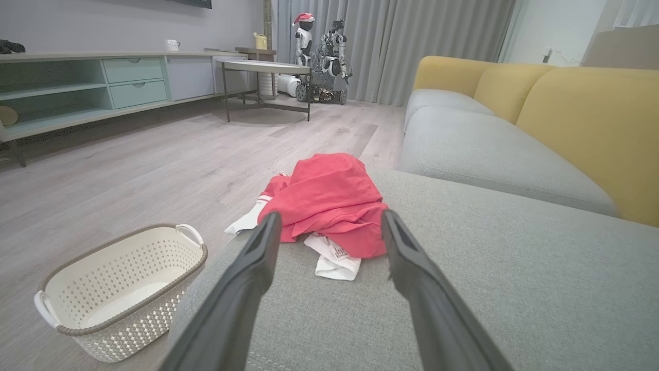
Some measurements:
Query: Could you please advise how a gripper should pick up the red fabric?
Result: Pinch a raised fold near the middle of the pile and lift slowly so that nothing slips out.
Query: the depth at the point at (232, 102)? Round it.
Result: Around 2.8 m.
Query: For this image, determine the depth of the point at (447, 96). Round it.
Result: Somewhere near 2.2 m.
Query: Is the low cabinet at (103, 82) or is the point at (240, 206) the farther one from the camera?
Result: The low cabinet at (103, 82) is further away.
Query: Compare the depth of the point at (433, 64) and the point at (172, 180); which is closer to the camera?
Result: It looks like the point at (172, 180) is nearer.
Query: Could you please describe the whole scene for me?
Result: A two-fingered gripper faces a small pile of red and white fabric on a grey upholstered surface, with an empty cream basket on the floor beside it. Behind is a living room with a grey and yellow sofa, a low cabinet and a table on a pale wood floor. Humanoid robots stand near grey curtains at the back, one of them wearing a red and white hat.
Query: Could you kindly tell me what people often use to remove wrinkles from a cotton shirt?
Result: An iron or a steamer
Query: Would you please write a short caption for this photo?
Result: Laundry waiting in the living room
